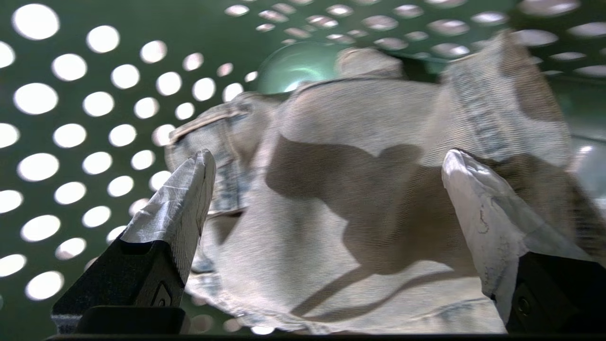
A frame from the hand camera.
[request] what is distance of the surface at (34, 154) to the camera
Report lengths in inches. Answer in a sentence.
[reply] The distance between the camera and the surface at (34, 154) comes out to 7.2 in.
[request] Depth estimate for the surface at (146, 64), please. Report lengths in inches. Answer in a sentence.
[reply] The camera sees the surface at (146, 64) at a depth of 8.2 in.
[request] Please report the distance between the lens and the surface at (166, 120). Report lengths in inches. Answer in a sentence.
[reply] Looking through the camera, the surface at (166, 120) is about 9.4 in away.
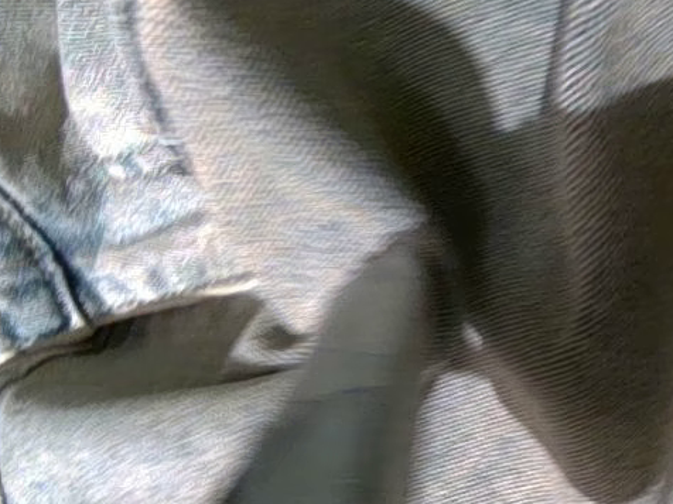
[request] what is distance of the surface at (184, 300) to the camera
Report lengths in inches. Answer in a sentence.
[reply] The distance between the camera and the surface at (184, 300) comes out to 6.9 in.
[request] Depth estimate for the surface at (160, 294), please. Report lengths in inches. Answer in a sentence.
[reply] The camera sees the surface at (160, 294) at a depth of 6.9 in.
[request] Please report the distance between the lens and the surface at (108, 499). Report lengths in inches. Answer in a sentence.
[reply] Looking through the camera, the surface at (108, 499) is about 6.7 in away.
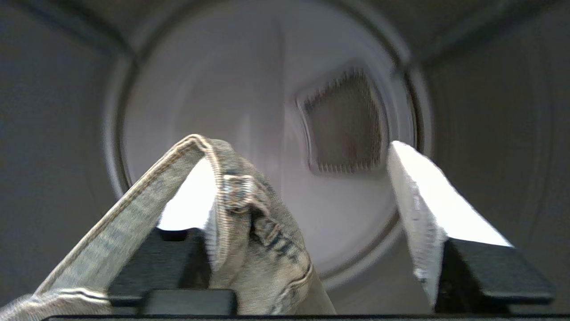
[request] what is distance of the dark vent grille at (345, 125) to the camera
Report lengths in inches. Answer in a sentence.
[reply] The distance between the camera and the dark vent grille at (345, 125) comes out to 23.9 in.
[request] Depth estimate for the surface at (250, 121), please. Report lengths in inches. Answer in a sentence.
[reply] The camera sees the surface at (250, 121) at a depth of 24.9 in.
[request] Please report the distance between the lens and the surface at (251, 110). Report lengths in inches. Answer in a sentence.
[reply] Looking through the camera, the surface at (251, 110) is about 24.8 in away.
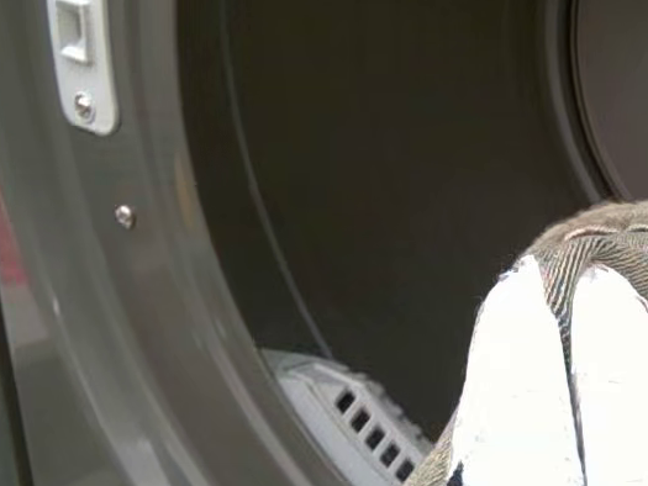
[request] what is distance of the surface at (589, 49) to the camera
Report lengths in inches. Answer in a sentence.
[reply] The distance between the camera and the surface at (589, 49) comes out to 33.8 in.
[request] Depth estimate for the surface at (493, 154), please. Report lengths in inches. Answer in a sentence.
[reply] The camera sees the surface at (493, 154) at a depth of 31.0 in.
[request] Please report the distance between the lens and the surface at (364, 159). Report lengths in inches. Answer in a sentence.
[reply] Looking through the camera, the surface at (364, 159) is about 25.5 in away.
